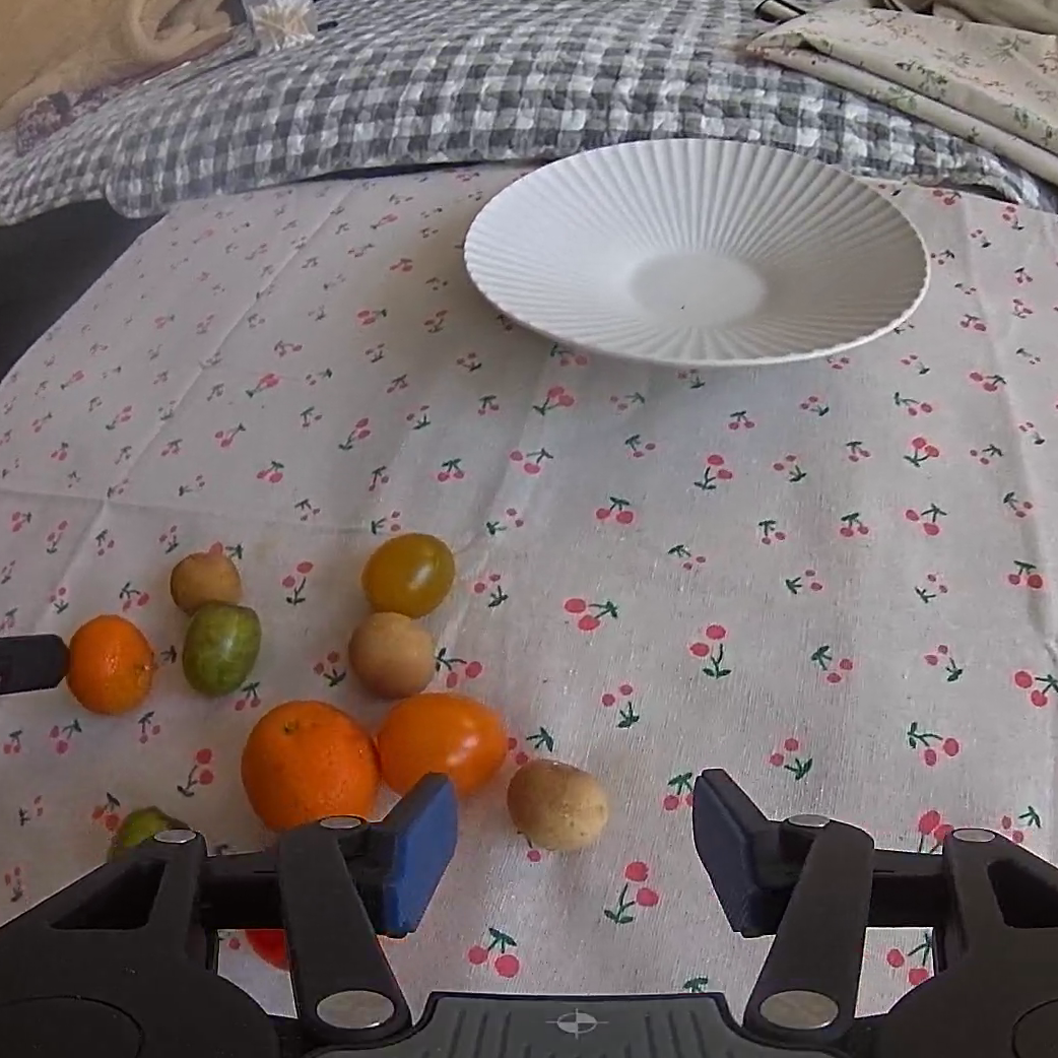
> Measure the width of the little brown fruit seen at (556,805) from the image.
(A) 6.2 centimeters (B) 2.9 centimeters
B
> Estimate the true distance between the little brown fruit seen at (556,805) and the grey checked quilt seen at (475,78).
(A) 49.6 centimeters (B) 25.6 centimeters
A
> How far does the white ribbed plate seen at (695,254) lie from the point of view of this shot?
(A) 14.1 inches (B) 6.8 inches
A
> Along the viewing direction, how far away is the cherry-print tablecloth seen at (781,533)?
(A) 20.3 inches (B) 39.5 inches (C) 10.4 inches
C
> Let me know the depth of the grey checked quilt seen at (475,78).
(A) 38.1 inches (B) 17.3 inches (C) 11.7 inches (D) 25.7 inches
B
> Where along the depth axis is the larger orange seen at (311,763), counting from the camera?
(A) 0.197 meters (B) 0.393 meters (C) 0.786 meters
A
